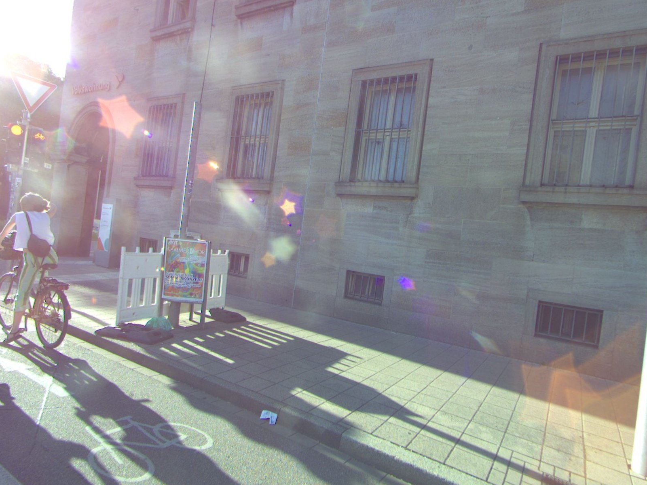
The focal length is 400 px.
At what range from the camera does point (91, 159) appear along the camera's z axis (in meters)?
14.6

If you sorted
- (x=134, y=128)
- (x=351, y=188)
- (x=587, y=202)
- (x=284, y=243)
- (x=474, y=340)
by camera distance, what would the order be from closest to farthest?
1. (x=587, y=202)
2. (x=474, y=340)
3. (x=351, y=188)
4. (x=284, y=243)
5. (x=134, y=128)

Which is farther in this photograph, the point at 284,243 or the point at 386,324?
the point at 284,243

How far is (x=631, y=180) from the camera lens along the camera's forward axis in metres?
5.74

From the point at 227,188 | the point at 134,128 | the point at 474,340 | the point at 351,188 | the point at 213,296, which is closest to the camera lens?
the point at 474,340

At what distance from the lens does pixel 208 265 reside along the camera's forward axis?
5822mm

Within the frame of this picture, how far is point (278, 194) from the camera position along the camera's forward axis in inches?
347

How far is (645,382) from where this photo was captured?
17.1 feet

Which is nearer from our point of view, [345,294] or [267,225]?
[345,294]

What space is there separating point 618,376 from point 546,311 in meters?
1.18

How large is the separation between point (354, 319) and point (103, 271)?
7.50 metres

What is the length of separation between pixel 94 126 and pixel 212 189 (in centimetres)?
704

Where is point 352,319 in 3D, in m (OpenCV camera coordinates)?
(0.55, 1.43, 7.57)

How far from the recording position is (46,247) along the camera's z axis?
474cm

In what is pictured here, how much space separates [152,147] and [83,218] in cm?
520

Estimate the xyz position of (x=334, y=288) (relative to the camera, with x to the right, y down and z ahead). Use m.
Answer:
(0.22, 0.89, 7.89)

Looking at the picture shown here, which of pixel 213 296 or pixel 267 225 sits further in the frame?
pixel 267 225

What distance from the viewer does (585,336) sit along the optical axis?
227 inches

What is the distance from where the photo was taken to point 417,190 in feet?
23.3

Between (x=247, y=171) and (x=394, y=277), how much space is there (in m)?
4.35

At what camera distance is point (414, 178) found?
715 cm

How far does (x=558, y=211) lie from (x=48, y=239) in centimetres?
693

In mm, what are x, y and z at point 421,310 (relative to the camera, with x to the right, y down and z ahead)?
(1714, 1141, 6940)
